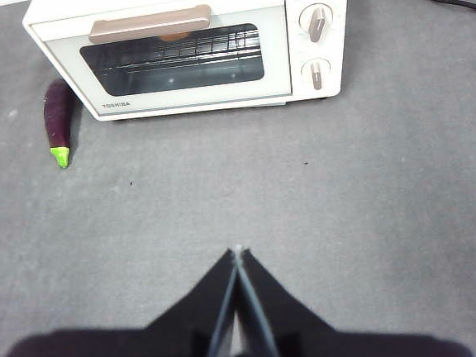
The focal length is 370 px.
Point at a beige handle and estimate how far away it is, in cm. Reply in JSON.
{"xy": [150, 24], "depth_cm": 39.4}
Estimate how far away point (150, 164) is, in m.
0.538
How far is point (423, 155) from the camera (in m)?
0.480
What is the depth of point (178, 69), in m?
0.489
